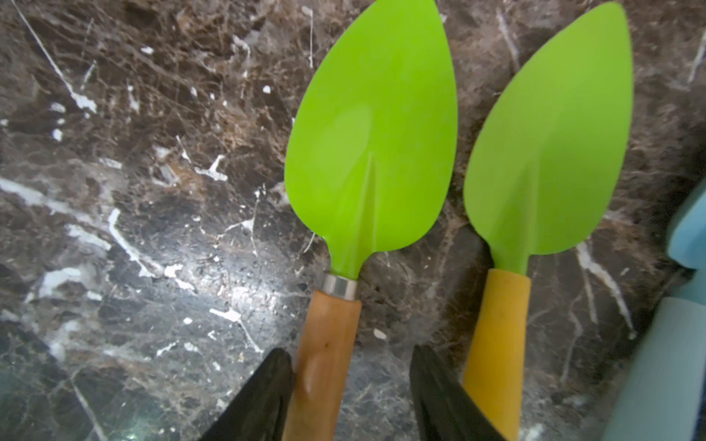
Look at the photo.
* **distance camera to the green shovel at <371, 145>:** 0.105 m.
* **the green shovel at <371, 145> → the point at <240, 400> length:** 0.092 m.
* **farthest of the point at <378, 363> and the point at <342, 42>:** The point at <378, 363>.
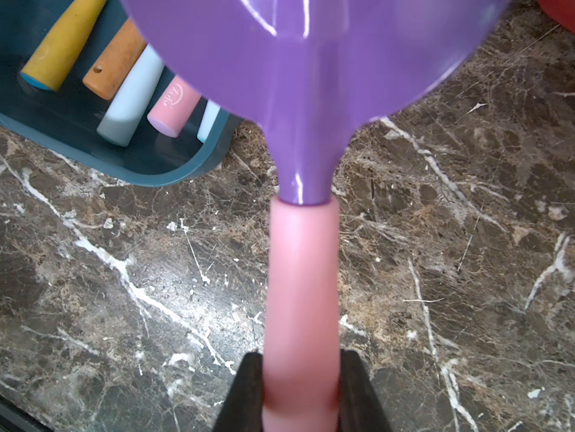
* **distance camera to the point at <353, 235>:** 0.257 m.
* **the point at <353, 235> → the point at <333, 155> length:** 0.195 m.
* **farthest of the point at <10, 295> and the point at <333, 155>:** The point at <10, 295>.
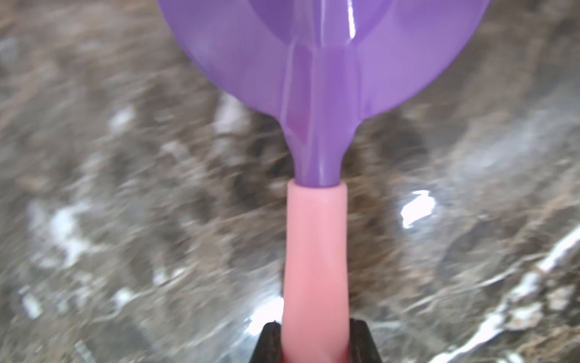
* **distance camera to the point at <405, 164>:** 0.083 m.
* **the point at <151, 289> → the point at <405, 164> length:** 0.115 m.
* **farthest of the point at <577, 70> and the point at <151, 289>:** The point at <151, 289>.
